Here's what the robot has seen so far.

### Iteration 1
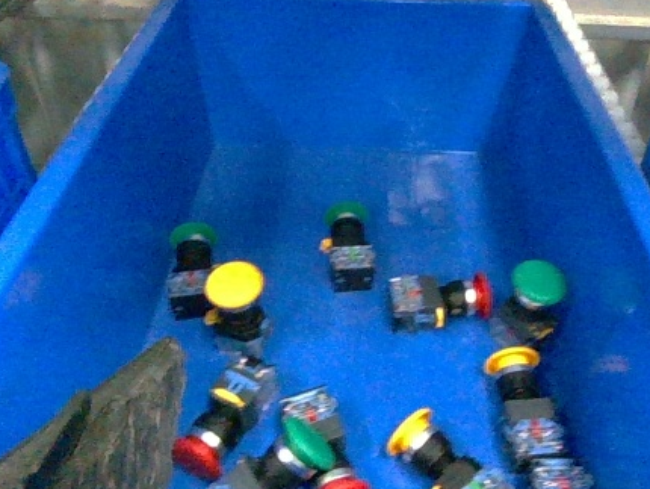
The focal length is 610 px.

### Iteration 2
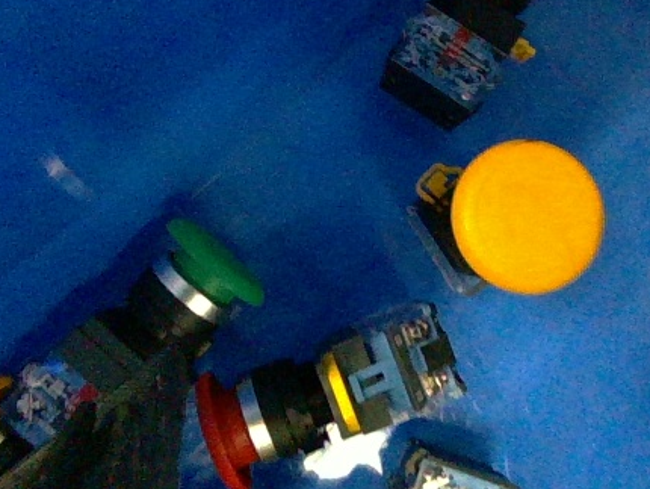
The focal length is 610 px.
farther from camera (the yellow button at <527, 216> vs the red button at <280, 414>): red button
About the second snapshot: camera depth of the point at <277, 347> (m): 0.20
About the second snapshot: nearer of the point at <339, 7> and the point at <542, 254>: point at <542, 254>
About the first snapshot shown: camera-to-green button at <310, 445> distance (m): 0.35
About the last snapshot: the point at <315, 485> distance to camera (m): 0.20
